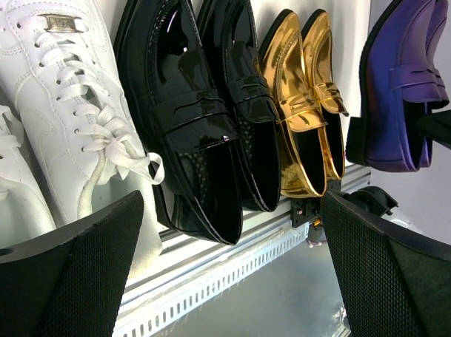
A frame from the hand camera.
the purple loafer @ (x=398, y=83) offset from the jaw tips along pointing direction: 28 cm
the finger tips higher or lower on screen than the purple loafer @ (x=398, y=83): Lower
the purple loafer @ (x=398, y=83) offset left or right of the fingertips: Right by 25 cm
